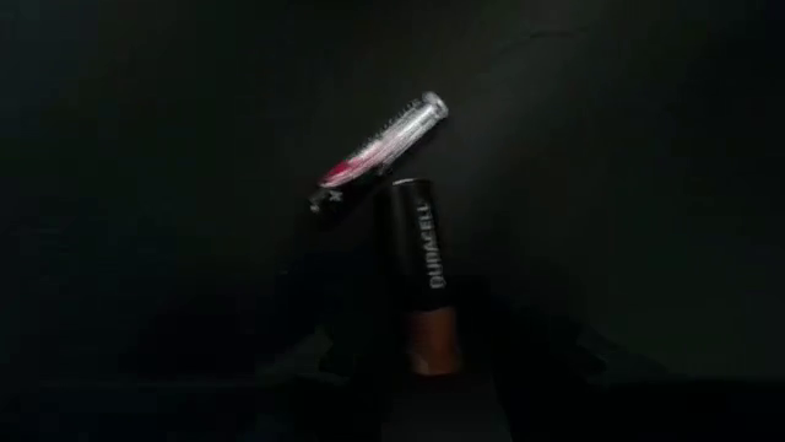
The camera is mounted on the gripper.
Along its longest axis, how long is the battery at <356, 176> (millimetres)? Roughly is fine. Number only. 44
